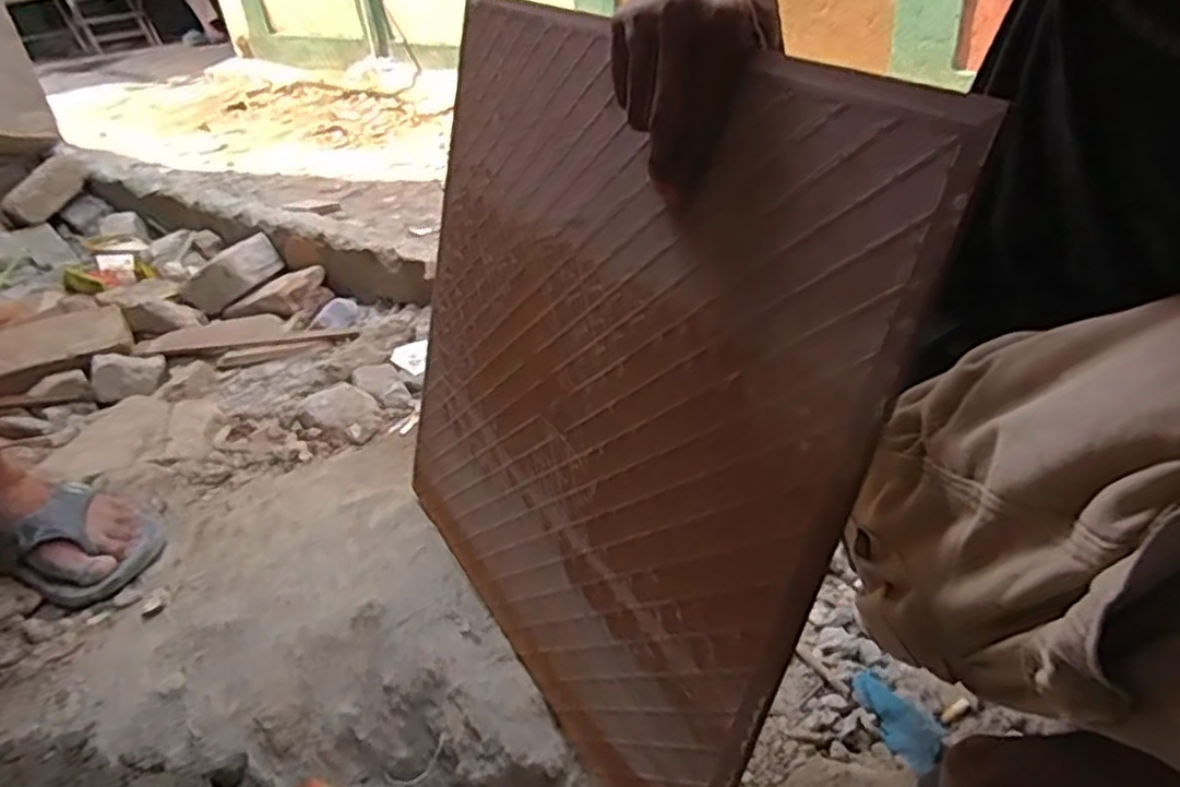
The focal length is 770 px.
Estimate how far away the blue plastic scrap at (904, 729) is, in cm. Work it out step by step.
Edge pixels: (851, 680), (939, 758)
Physical size ≈ 9.4 cm
Size in the image = √((939 - 851)² + (758 - 680)²) = 118 px
Distance from the camera = focal length · physical size / size in the image = 770 · 9.4 / 118 = 61.3 cm
